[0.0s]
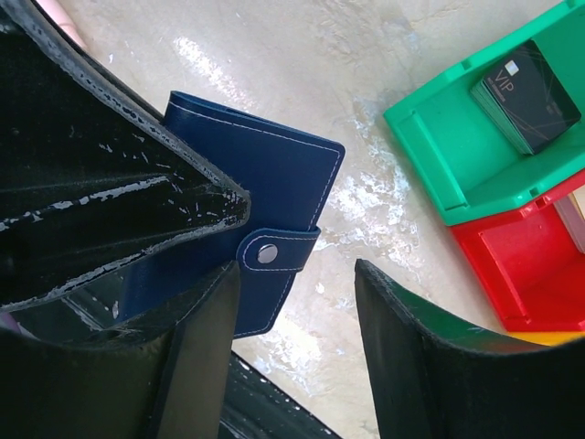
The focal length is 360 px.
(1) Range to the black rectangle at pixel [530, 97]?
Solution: I'd say 318 millimeters.
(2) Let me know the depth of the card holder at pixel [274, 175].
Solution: I'd estimate 138 millimeters.
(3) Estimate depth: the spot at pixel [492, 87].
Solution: Approximately 316 millimeters.
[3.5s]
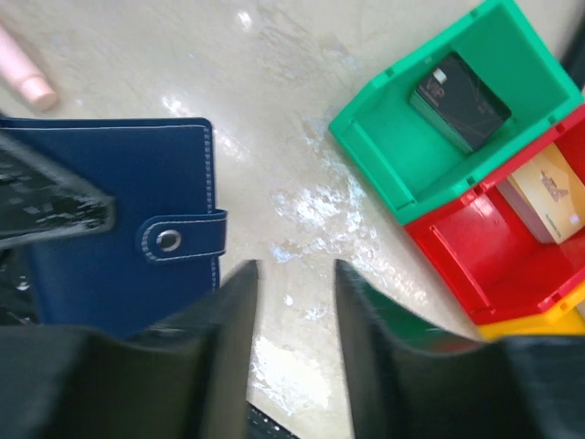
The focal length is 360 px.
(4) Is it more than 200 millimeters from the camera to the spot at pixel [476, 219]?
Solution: yes
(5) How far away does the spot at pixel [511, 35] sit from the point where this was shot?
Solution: About 308 millimeters.
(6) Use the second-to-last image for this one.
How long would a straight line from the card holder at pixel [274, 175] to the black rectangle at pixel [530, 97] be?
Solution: My estimate is 297 millimeters.
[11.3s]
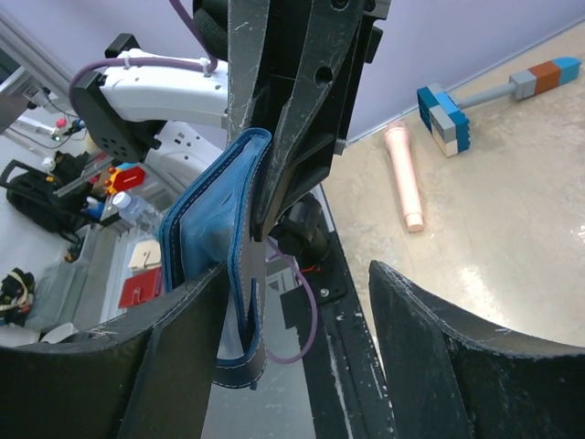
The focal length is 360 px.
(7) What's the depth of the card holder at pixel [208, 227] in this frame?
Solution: I'd estimate 122 millimeters.
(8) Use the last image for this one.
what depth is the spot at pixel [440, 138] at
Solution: The depth is 620 millimeters.
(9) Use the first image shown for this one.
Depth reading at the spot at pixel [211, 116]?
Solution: It's 115 millimeters away.
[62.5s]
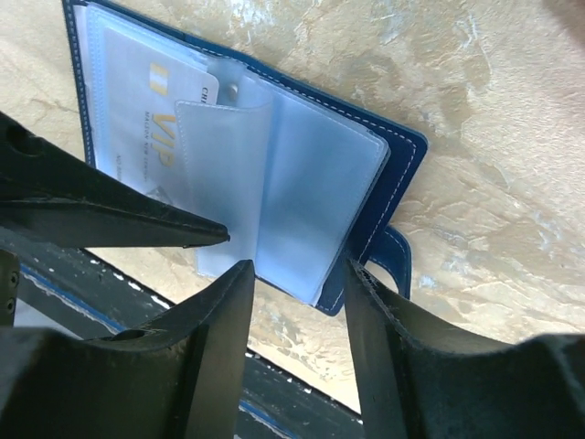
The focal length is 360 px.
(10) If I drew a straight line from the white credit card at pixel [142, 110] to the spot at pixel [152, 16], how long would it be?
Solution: Roughly 37 millimeters.
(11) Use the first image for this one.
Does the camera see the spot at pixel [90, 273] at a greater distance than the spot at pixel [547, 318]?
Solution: no
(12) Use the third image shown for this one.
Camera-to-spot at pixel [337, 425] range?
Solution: 469 millimeters.
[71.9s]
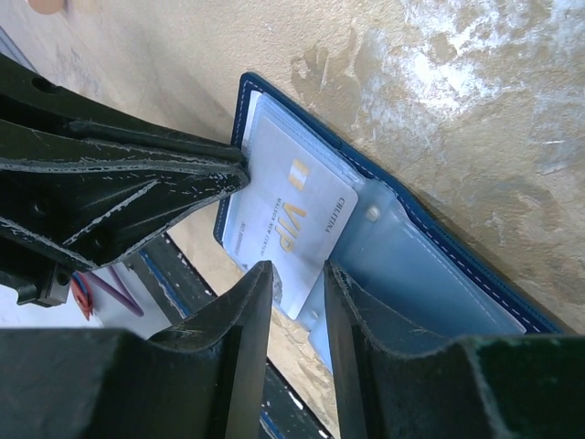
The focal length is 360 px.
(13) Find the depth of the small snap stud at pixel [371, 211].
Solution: Roughly 128 millimeters.
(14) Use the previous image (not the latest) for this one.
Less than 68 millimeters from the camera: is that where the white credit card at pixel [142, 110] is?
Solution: no
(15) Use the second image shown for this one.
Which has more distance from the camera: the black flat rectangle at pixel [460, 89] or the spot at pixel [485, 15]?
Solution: The black flat rectangle at pixel [460, 89], it's more distant.
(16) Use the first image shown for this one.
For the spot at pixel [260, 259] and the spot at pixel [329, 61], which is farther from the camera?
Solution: The spot at pixel [329, 61].
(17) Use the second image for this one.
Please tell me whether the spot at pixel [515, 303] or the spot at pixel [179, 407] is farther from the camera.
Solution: I'd go with the spot at pixel [515, 303].
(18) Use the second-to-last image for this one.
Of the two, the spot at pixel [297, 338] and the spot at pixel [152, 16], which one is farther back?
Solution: The more distant is the spot at pixel [297, 338].
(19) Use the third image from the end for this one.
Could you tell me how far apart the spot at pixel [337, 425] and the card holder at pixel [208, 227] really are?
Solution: Somewhere around 443 millimeters.
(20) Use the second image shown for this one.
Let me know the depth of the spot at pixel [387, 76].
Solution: Roughly 296 millimeters.
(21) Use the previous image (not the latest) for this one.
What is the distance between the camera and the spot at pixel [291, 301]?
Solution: 204 millimeters or so.
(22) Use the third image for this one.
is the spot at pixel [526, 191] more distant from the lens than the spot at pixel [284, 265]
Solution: no
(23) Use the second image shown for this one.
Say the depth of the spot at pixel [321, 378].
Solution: Roughly 369 millimeters.
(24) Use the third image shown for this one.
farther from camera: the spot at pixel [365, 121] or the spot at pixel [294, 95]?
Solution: The spot at pixel [365, 121] is further away.
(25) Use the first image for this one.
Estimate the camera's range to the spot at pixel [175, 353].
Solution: 71 millimeters or so.
